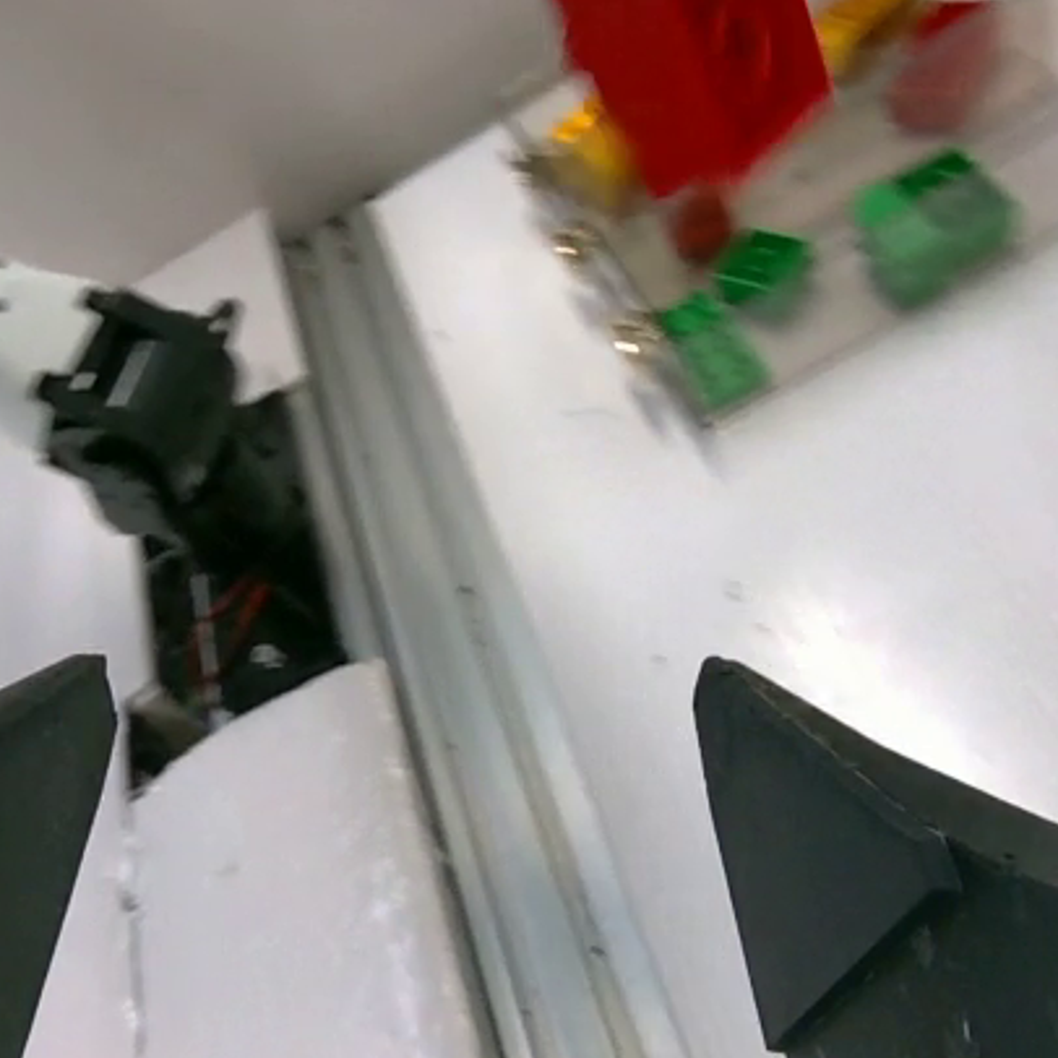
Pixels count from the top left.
Stretching a string straight from the camera to each, which of the green lego at pixel (720, 363) or the red lego at pixel (691, 37) needs less string? The red lego
Would nudging the camera rightward bring the red lego at pixel (691, 37) closer to the middle of the view? Yes
